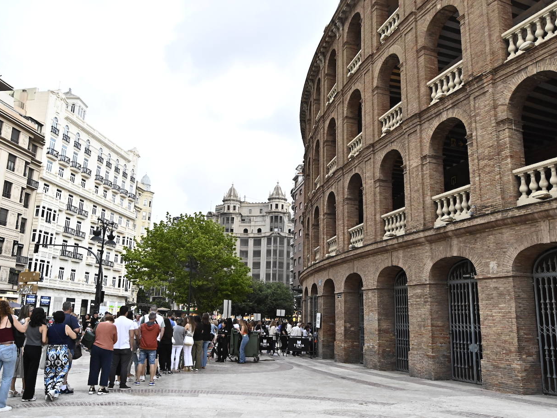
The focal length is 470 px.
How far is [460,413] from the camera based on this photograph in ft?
29.4

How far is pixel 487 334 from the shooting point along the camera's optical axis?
12.5m

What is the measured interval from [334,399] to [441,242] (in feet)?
21.0

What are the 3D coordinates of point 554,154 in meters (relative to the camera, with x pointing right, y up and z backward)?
(9.95, 1.96, -17.12)

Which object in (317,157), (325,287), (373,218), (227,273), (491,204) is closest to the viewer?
(491,204)

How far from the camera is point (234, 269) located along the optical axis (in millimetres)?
42161

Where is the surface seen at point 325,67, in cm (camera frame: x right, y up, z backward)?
(256, 778, -2601)

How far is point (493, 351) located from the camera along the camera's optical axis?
40.0ft

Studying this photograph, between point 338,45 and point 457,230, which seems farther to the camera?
point 338,45

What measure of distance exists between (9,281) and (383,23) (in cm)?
4014

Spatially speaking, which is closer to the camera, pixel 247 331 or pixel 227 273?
pixel 247 331

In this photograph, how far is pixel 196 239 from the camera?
39207 mm

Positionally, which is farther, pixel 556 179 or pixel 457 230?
pixel 457 230

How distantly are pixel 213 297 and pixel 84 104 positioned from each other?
113 feet

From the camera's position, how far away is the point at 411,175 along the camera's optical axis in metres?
16.2

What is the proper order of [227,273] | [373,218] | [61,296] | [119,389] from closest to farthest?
[119,389] → [373,218] → [227,273] → [61,296]

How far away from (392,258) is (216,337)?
10.9 m

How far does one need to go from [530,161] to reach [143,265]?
2994 cm

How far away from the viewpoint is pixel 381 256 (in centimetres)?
1734

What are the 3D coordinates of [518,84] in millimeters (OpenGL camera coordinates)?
(6325, 3271, -12502)

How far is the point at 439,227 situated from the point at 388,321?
480 centimetres

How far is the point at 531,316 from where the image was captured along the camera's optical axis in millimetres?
11900

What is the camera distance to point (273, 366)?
18436mm
